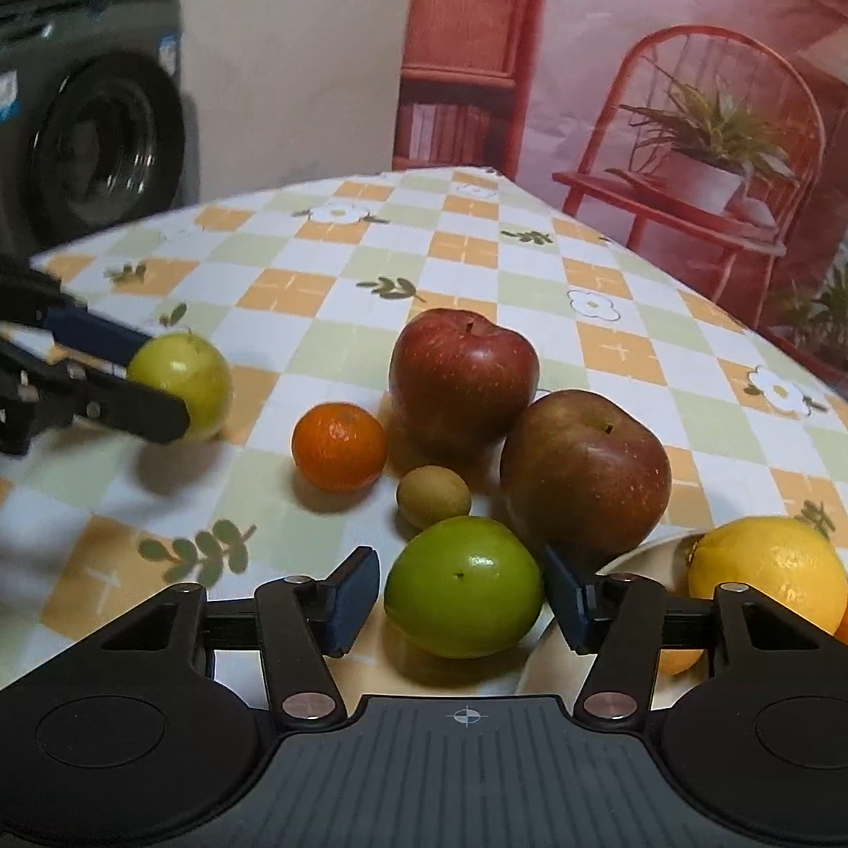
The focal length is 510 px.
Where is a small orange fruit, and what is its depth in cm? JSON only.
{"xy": [337, 443], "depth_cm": 18.6}
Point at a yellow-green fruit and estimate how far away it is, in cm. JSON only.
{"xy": [776, 555], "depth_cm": 14.5}
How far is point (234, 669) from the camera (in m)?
0.14
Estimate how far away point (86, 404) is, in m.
0.13
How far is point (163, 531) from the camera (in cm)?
17.8
